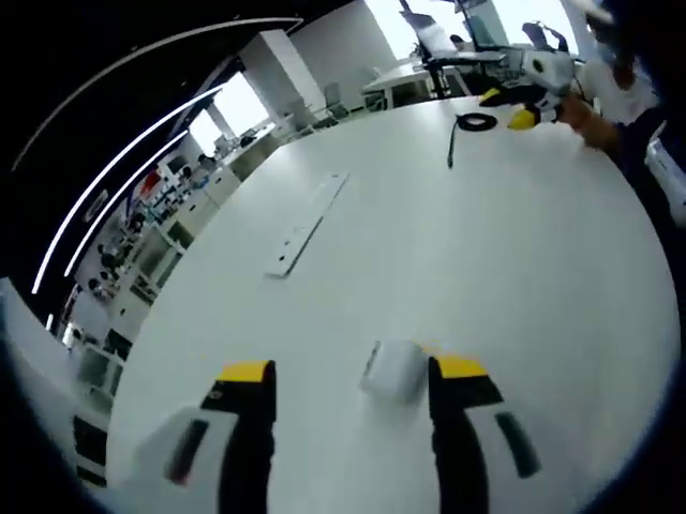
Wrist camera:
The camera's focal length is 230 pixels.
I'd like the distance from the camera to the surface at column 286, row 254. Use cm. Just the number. 35.8
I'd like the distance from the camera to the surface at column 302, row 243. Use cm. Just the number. 35.8
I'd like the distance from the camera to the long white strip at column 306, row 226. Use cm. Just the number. 39.0
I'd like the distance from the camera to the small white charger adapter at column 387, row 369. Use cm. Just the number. 14.4
